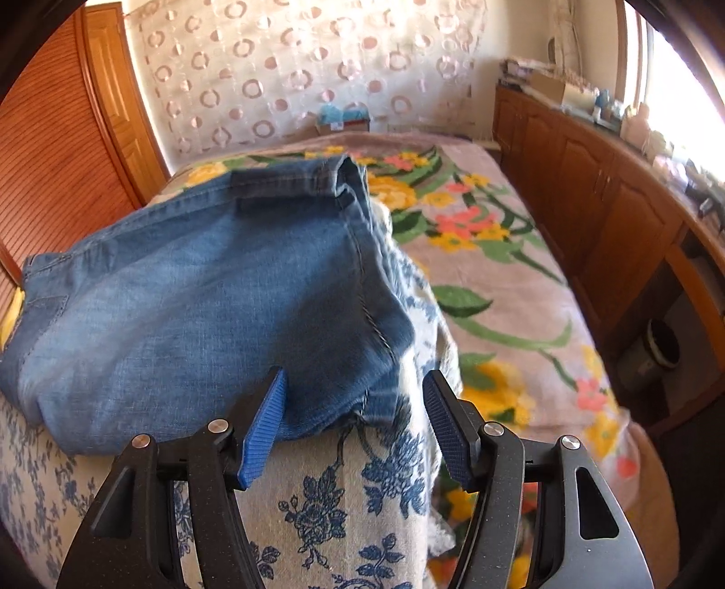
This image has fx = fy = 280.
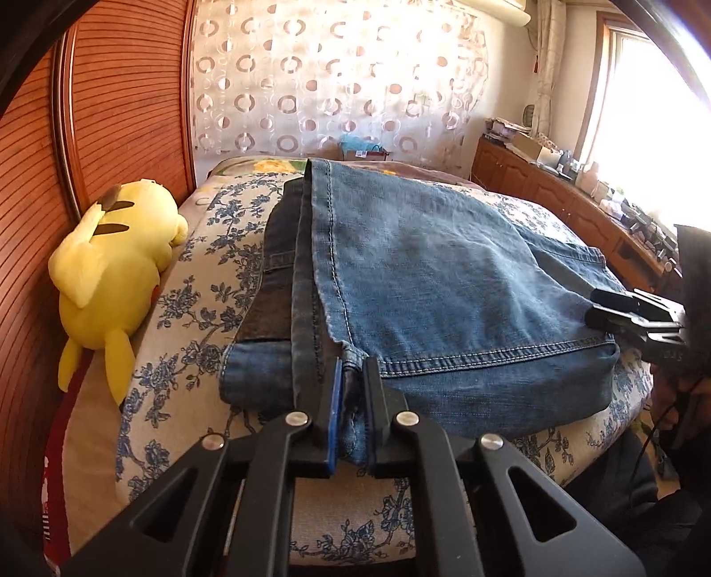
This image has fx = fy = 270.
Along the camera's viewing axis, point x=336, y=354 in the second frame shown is 0.129 m out.
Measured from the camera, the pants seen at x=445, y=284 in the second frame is 0.182 m away.
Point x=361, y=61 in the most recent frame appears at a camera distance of 1.407 m.
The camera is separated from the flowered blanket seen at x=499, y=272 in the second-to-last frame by 0.524 m.
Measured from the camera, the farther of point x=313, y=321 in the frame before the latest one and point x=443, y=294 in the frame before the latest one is point x=443, y=294 in the frame before the latest one.
